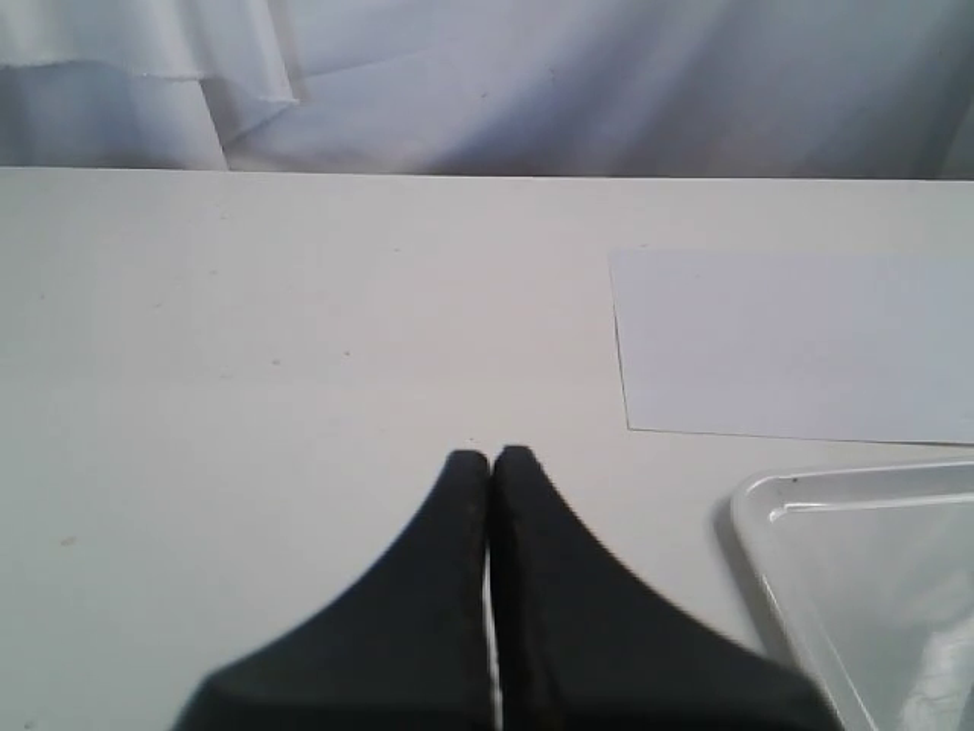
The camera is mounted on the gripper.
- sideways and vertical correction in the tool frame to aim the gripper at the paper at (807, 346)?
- Right 20.6 cm, then down 10.8 cm
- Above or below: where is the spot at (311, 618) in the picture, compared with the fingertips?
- Below
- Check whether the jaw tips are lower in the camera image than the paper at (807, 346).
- Yes
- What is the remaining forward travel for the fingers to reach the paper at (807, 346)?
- About 35.2 cm
